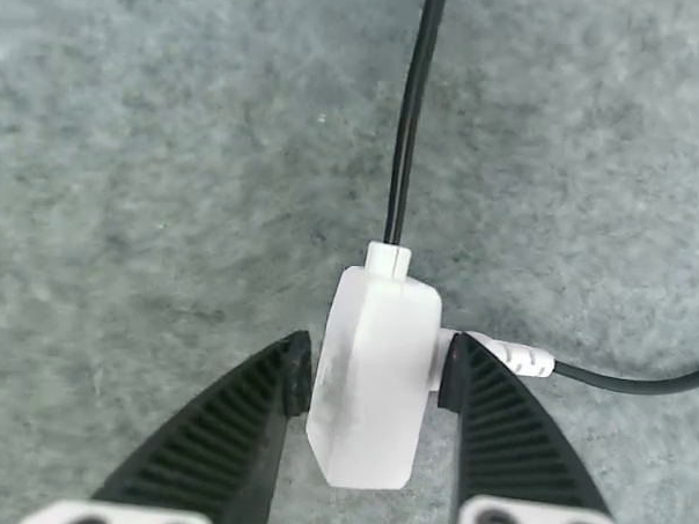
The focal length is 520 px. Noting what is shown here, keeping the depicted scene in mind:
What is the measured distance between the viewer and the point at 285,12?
0.432ft

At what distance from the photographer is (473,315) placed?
15.6 cm

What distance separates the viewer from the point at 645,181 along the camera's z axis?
16.0 centimetres

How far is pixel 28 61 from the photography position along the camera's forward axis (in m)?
0.127

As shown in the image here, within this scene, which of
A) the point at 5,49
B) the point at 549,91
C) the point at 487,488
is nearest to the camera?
the point at 487,488

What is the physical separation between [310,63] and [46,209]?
76 mm

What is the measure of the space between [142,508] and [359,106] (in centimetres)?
10.3

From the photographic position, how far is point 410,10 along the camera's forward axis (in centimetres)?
13.4

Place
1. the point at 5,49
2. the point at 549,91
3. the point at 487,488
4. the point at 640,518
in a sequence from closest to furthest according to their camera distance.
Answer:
the point at 487,488
the point at 5,49
the point at 549,91
the point at 640,518

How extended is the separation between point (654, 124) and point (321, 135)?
0.102m

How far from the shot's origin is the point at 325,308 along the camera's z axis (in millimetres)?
142

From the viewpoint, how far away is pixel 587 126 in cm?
15.5

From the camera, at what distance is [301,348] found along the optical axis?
12.1 cm

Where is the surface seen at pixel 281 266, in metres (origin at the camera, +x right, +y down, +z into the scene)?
(-0.018, 0.001, 0.139)

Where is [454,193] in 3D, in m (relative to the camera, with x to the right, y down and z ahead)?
(0.030, -0.020, 0.150)

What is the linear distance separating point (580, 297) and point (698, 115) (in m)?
0.066

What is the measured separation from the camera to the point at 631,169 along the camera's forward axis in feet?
0.522

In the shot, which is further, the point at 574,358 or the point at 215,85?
the point at 574,358

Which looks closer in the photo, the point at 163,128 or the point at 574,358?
the point at 163,128

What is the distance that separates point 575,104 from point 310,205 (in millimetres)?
84

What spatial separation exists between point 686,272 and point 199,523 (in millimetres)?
164

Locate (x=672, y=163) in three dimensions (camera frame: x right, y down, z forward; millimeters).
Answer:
(100, -30, 161)

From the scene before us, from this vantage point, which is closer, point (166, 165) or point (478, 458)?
point (478, 458)
